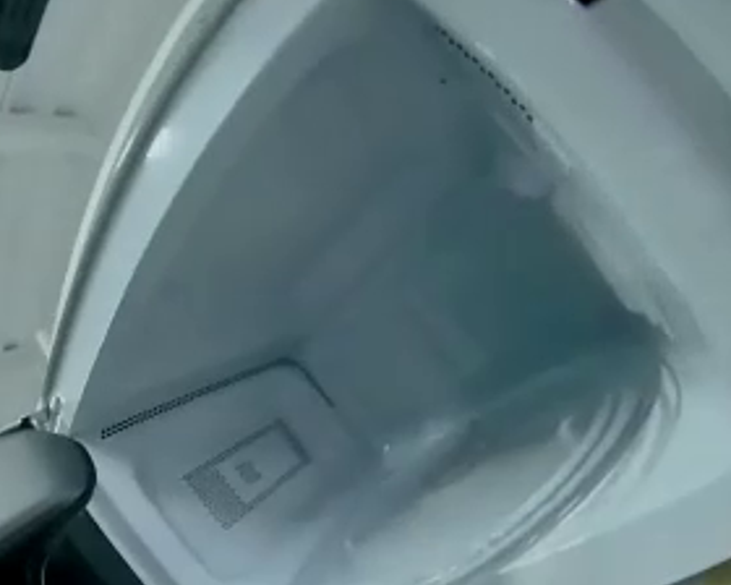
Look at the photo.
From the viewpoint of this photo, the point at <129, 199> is 16 cm away.
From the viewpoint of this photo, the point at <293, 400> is 40 cm away.
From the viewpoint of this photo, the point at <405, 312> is 38 cm away.
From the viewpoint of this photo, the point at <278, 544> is 26 cm away.
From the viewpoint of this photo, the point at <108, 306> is 17 cm away.
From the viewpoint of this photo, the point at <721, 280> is 8 cm away.
